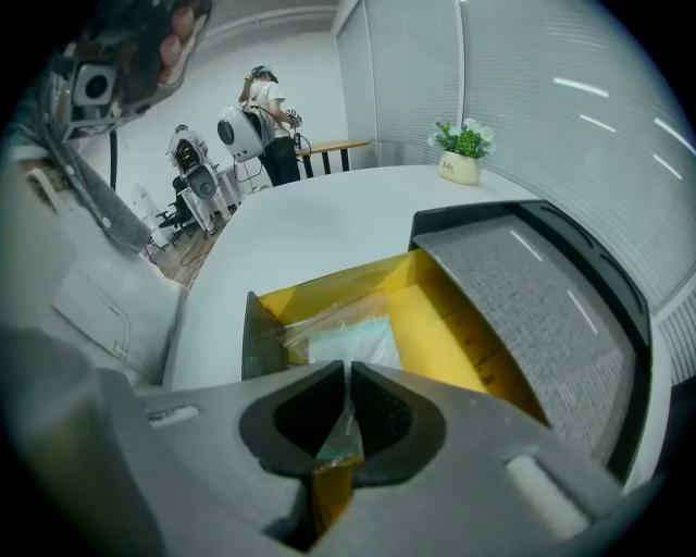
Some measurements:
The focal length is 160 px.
[request] which one closer to camera, the tabletop at (x=295, y=239) or point (x=437, y=260)? Return JSON.
[reply] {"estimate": "point (x=437, y=260)"}
[request] Determine the distance from point (x=422, y=283) to point (x=460, y=200). Use centimetres. Roughly is fine. Return JSON.
[reply] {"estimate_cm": 29}
[request] If I'm looking through this camera, how far away is point (x=263, y=312), in centimetres? Roughly is fine. Return JSON.
[reply] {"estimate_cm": 11}
[request] What's the 3D distance point (x=492, y=225) to the tabletop at (x=295, y=239), in centimetres? Roughly is fine. Return JSON.
[reply] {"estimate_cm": 24}
